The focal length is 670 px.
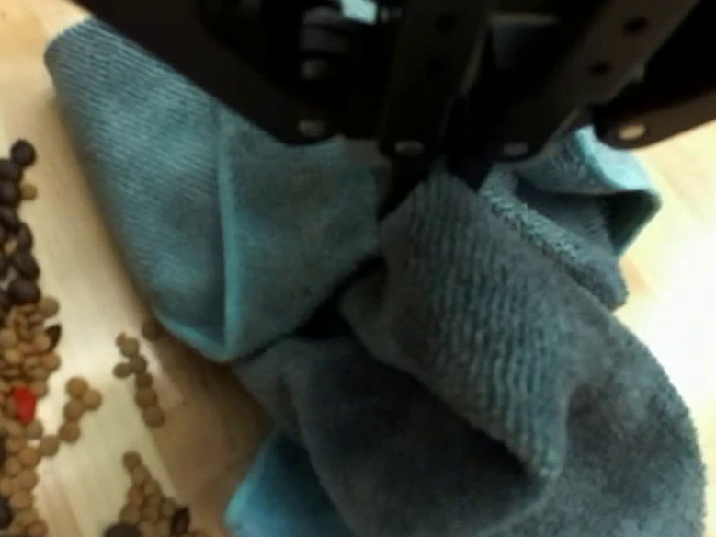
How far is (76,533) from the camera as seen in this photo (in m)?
0.236

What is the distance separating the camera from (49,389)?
251 millimetres

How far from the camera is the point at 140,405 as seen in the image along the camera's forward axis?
0.261 meters

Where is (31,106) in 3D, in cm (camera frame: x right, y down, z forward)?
(-14.9, -7.4, 29.3)

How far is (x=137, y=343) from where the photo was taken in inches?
10.57

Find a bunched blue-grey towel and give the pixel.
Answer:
(469,360)

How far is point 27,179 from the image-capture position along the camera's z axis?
279 millimetres

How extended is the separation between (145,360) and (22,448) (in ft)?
0.182

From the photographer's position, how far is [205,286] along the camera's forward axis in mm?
245

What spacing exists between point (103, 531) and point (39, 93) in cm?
19.4

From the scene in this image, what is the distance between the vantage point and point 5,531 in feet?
0.740

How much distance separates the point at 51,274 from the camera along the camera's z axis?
0.879 ft

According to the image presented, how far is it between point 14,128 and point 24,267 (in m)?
0.069

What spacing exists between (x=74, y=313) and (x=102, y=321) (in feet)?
0.038

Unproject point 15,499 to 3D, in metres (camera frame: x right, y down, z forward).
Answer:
(-0.122, 0.083, 0.230)
